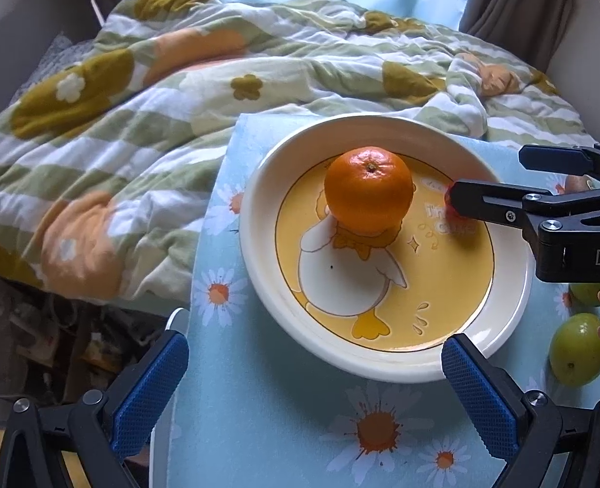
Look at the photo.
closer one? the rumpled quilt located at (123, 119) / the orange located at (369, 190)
orange
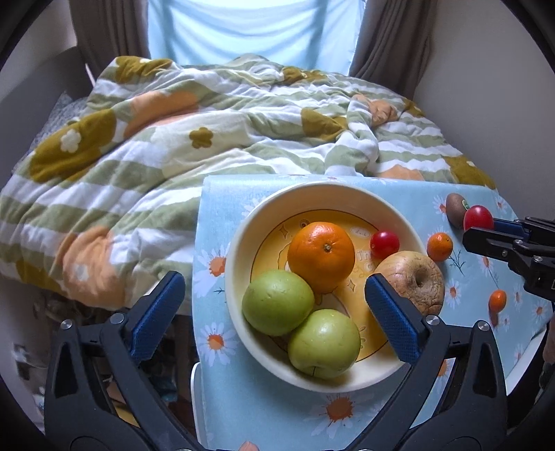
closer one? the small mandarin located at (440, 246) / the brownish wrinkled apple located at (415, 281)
brownish wrinkled apple
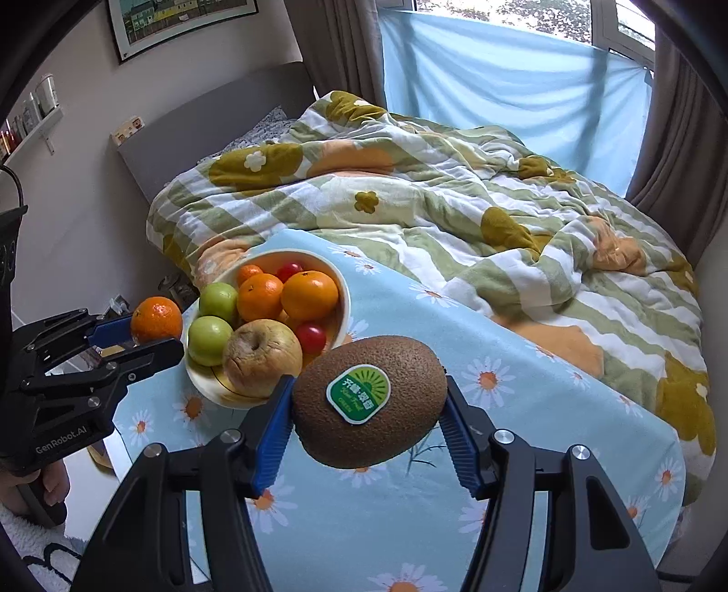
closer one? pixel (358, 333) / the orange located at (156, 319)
orange located at (156, 319)
